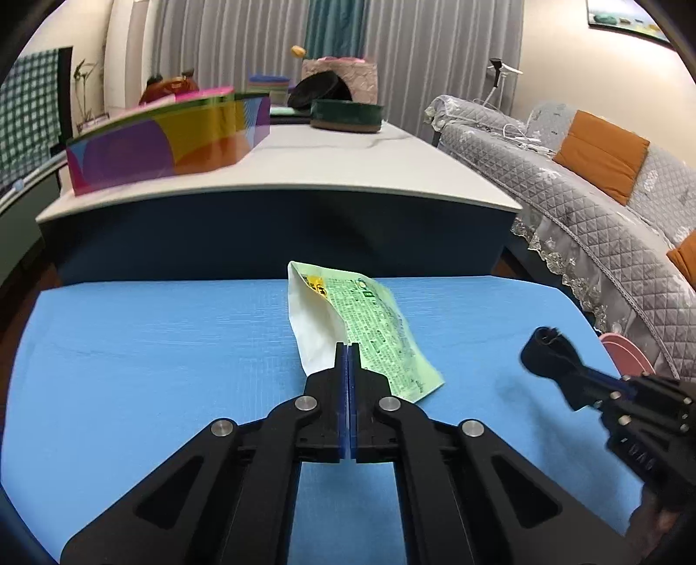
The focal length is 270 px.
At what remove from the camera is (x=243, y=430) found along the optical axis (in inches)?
2.74

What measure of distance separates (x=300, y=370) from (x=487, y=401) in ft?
0.479

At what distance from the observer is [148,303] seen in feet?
0.687

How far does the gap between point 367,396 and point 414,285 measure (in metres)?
0.190

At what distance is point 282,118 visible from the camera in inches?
19.15

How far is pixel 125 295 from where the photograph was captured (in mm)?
211

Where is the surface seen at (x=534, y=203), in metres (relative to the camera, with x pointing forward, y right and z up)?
(0.717, 0.628, 0.271)

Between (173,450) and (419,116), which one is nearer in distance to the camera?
(173,450)

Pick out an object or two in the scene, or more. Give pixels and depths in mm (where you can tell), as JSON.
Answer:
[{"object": "colourful box", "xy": [165, 139], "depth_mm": 178}, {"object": "light green printed packet", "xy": [374, 321], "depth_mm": 163}, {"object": "strap", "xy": [544, 347], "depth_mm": 140}, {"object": "green round tin", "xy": [346, 114], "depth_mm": 421}, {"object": "grey quilted sofa", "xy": [587, 195]}, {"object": "blue mat", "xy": [152, 347], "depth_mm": 175}]

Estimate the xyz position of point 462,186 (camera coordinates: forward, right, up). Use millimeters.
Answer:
(244, 116, 99)

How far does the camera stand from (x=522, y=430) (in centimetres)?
15.2

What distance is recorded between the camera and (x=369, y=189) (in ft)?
0.674

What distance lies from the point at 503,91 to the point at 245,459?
2.528 m

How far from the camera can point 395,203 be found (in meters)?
0.215

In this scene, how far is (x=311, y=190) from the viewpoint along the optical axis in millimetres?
200

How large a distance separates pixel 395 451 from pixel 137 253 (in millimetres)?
281

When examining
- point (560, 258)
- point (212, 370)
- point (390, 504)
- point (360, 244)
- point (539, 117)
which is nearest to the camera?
point (390, 504)

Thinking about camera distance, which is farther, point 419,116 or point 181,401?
point 419,116
